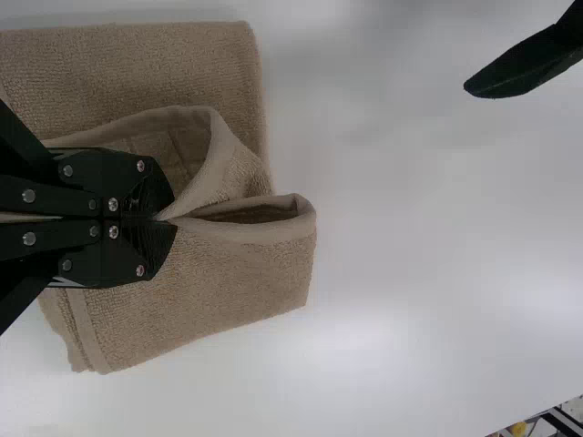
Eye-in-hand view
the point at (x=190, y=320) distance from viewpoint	280 mm
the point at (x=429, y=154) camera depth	369 mm
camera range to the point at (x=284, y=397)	370 mm
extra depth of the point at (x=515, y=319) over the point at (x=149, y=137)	232 mm
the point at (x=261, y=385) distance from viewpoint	356 mm
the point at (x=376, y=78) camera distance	326 mm
